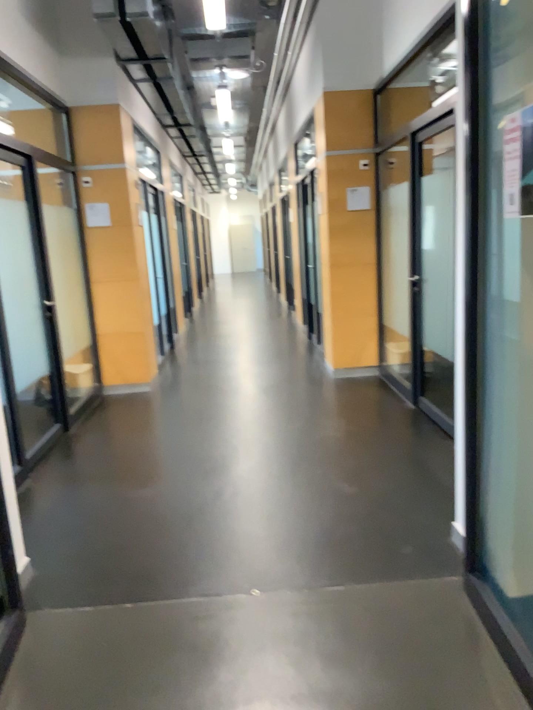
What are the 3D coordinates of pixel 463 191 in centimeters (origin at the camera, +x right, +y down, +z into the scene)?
(72, -59, 219)

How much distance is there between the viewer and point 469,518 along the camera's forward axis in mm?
2377

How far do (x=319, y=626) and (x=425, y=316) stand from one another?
2727 millimetres

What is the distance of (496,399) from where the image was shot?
7.05 feet

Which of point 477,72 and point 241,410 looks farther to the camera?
point 241,410

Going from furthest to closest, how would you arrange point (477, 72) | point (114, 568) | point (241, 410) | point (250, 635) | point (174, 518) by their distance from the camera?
point (241, 410) > point (174, 518) > point (114, 568) > point (250, 635) > point (477, 72)

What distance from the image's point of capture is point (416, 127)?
158 inches

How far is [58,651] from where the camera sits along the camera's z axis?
2.12m

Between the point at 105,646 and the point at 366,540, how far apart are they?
3.97 ft

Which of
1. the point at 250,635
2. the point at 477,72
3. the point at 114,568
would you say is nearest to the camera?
the point at 477,72

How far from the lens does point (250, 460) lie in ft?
12.5

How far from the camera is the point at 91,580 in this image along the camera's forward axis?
2.56 metres

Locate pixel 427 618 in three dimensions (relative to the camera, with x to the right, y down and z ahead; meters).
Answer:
(0.58, 0.97, 2.18)

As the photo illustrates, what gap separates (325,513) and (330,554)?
0.40 meters

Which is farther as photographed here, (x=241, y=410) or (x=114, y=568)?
(x=241, y=410)

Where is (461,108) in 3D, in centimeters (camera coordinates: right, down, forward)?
(71, -90, 218)

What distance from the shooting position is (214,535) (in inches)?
113

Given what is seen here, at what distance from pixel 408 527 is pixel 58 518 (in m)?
1.79

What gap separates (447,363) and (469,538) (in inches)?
68.9

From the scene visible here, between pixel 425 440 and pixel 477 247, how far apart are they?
2.13 meters

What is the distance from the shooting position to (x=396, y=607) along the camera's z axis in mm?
2252

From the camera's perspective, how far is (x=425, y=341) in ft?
14.4
